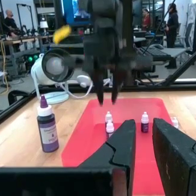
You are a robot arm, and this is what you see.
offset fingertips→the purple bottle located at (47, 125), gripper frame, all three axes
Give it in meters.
0.165 to the left, 0.146 down, 0.245 forward

